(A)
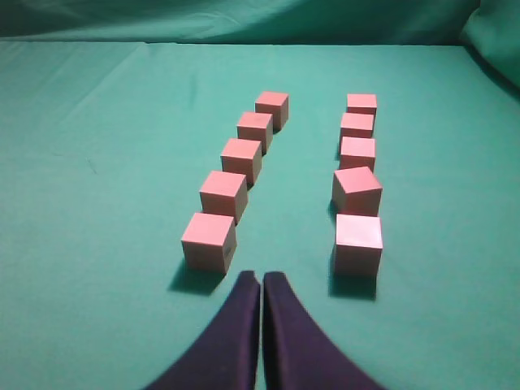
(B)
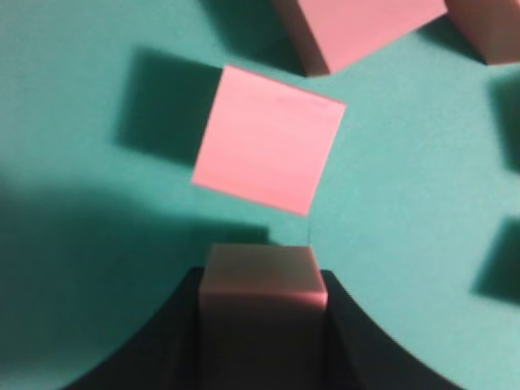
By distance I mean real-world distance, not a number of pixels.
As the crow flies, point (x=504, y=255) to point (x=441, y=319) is 0.031m.
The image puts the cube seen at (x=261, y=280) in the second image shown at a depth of 0.098m.
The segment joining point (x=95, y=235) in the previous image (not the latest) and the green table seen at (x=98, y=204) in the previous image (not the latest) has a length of 0.042m.
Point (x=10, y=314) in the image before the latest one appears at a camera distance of 0.259m.
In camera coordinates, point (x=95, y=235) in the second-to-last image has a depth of 0.315m.
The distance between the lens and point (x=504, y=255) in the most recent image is 0.140m.
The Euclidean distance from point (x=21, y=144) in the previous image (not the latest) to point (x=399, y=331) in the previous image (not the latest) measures 0.424m.
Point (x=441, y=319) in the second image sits 0.144m from the camera.
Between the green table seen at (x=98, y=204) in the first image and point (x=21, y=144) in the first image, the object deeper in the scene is point (x=21, y=144) in the first image.
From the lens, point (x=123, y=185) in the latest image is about 0.125m away.
